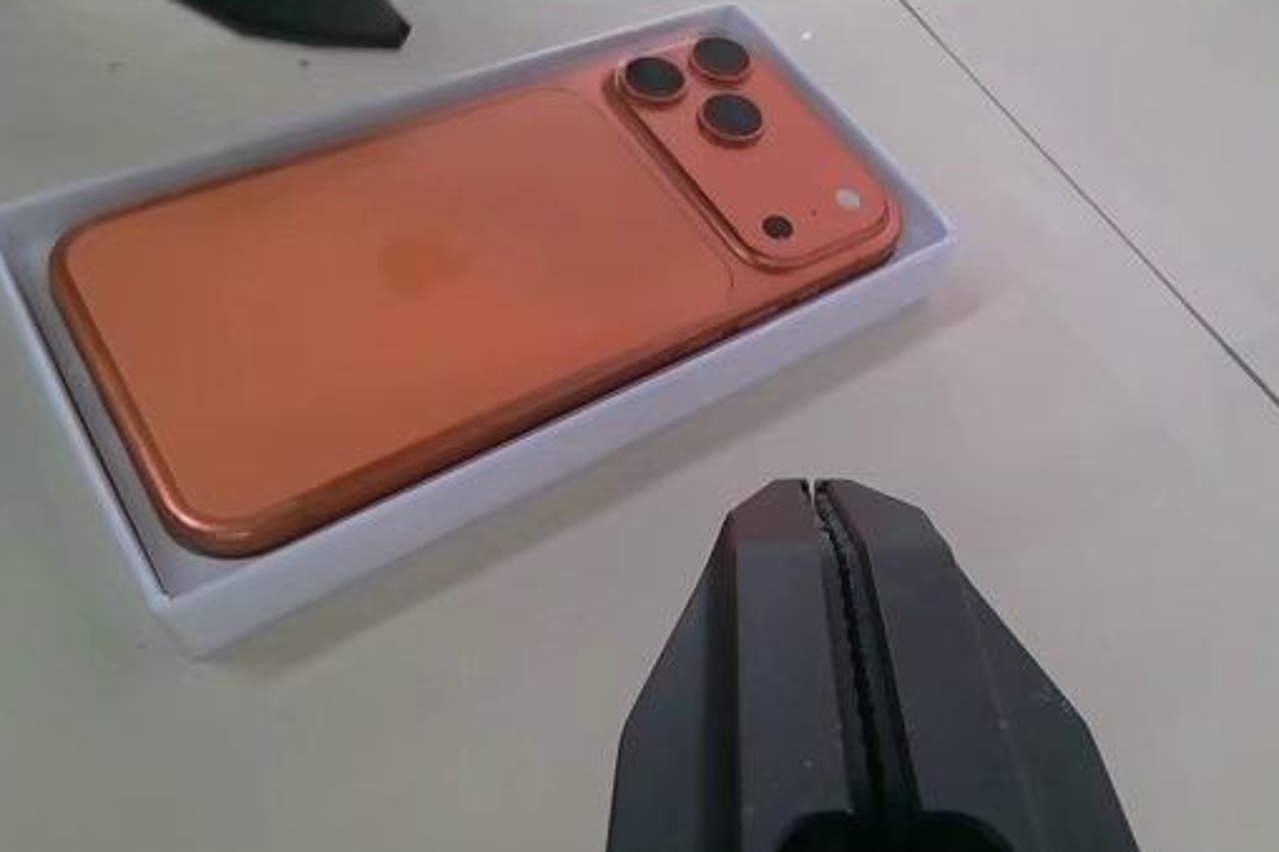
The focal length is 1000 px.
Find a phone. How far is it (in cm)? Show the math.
Position in the image: (614, 202)
Edges: (114, 417), (803, 99)
Size in the image = sqrt((803 - 114)^2 + (417 - 99)^2) = 759 px
Real size: about 16.5 cm
Depth = focal length * real size / size in the image = 1000 * 16.5 / 759 = 21.7 cm
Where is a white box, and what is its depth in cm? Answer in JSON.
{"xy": [212, 599], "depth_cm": 16.3}
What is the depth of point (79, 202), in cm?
19.3
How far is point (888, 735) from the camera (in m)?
0.064
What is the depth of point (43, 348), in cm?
18.0
